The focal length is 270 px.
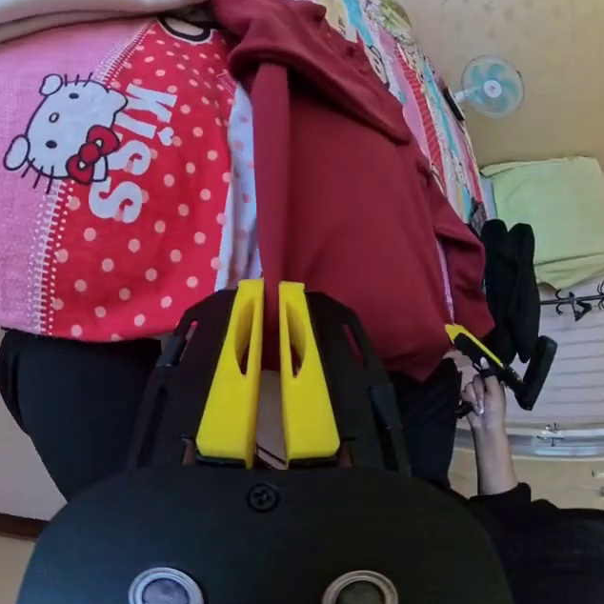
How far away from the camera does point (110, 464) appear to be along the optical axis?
14.5cm

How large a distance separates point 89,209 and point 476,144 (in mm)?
2545

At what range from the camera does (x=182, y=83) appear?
158mm

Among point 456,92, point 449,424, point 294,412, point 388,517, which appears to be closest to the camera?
point 388,517

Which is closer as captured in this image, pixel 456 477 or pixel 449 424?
pixel 449 424

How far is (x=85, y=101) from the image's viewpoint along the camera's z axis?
10.9 cm

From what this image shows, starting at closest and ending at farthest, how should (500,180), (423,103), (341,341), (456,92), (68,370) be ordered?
(341,341), (68,370), (423,103), (456,92), (500,180)

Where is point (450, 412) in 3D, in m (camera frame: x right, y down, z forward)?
(0.354, 0.261, 0.560)

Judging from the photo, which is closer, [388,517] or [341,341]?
[388,517]

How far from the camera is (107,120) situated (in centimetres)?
12.1

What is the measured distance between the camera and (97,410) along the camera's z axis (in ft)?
0.479

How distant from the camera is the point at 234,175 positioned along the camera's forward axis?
0.634 feet

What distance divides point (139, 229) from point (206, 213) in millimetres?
49

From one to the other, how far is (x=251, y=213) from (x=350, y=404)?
16.7 cm

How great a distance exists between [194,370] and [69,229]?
13.0cm

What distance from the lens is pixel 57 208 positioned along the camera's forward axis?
111 millimetres

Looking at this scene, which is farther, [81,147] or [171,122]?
[171,122]

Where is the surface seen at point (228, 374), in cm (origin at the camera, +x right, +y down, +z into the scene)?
(-2.2, 2.2, 7.8)

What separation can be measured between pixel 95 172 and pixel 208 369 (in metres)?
0.147

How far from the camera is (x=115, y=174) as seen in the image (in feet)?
0.430

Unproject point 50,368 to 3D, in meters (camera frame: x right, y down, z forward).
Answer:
(-0.170, 0.049, 0.129)

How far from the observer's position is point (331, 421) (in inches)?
2.75

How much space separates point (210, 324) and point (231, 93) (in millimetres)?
233
